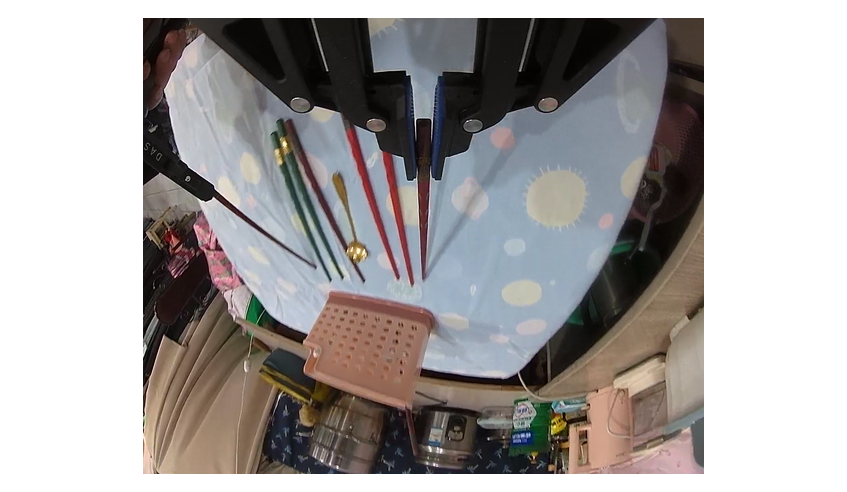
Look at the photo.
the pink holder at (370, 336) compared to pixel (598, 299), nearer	The pink holder at (370, 336)
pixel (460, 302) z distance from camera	12.9 in
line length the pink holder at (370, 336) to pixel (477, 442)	39.0 in
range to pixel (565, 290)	10.8 in
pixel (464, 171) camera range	8.1 in
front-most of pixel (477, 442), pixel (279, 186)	Pixel (279, 186)
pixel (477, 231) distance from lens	9.7 in
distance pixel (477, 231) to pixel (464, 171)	2.6 in
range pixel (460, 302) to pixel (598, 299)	16.7 in
